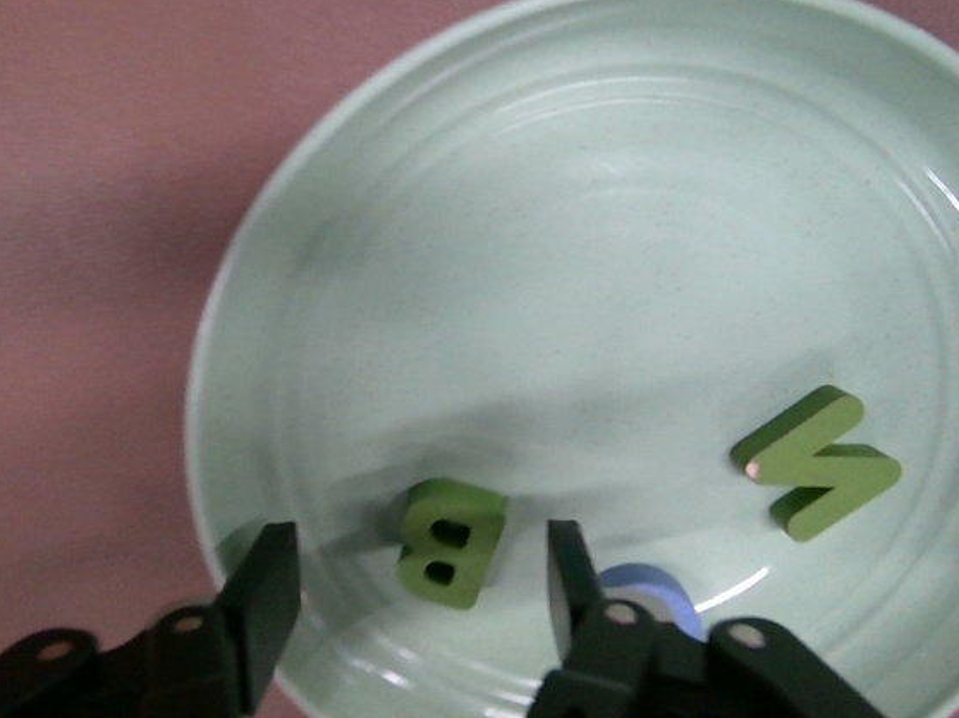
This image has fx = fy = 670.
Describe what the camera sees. A large, pale green round plate sits on a pinkish surface, with two green letter-shaped pieces on it. A curved blue object is partly hidden behind one of the two black gripper fingers at the bottom of the view.
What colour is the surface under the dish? Dusty pink.
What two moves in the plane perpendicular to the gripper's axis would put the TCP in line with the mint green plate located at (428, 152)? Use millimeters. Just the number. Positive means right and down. (+3, -95)
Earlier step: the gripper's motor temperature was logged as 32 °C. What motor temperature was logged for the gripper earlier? The logged motor temperature was 32 °C.
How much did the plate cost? Can't tell from the photo.
